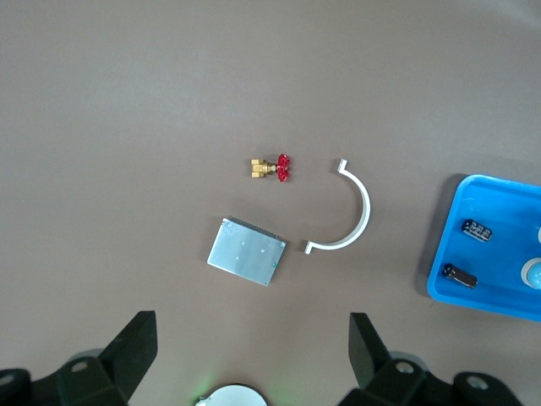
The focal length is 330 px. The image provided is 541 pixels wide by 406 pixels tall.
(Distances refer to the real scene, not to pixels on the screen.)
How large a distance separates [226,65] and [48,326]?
678 mm

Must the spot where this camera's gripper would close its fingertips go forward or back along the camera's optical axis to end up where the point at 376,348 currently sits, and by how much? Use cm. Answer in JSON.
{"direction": "back", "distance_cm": 4.6}

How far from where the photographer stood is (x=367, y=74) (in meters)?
0.613

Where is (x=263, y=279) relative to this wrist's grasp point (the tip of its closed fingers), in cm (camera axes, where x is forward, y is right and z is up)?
(48.7, -0.9, -8.2)

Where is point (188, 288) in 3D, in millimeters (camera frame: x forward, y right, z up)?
(698, -180, -173)

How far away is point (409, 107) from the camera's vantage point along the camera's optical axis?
62.2 cm

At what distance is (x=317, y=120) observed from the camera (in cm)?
63.0

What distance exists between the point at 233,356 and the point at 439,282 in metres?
0.471

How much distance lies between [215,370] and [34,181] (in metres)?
0.555

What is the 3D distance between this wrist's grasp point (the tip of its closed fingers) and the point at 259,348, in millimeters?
610

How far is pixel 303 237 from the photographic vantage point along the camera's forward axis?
0.673 metres

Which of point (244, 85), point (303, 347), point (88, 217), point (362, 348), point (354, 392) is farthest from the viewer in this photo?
point (303, 347)

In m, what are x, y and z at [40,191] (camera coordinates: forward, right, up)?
(0.666, -0.476, 0.031)

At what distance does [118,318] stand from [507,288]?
2.739 ft

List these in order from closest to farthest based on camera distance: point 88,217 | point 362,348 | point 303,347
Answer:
1. point 362,348
2. point 88,217
3. point 303,347

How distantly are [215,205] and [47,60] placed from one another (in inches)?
16.50

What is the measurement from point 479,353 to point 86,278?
34.26 inches

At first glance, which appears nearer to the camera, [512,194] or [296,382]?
[512,194]

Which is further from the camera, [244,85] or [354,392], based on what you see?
[244,85]

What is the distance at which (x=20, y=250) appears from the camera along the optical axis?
68.9 centimetres

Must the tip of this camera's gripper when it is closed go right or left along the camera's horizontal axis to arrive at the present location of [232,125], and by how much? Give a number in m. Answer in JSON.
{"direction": "left", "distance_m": 0.068}

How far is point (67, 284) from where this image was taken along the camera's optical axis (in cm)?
70.2

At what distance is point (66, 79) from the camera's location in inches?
24.63

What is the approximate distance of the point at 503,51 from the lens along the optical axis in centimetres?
60.0

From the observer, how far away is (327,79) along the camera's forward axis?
616 mm

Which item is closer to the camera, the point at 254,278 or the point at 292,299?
the point at 254,278

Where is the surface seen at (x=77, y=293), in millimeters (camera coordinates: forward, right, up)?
(705, -425, -189)
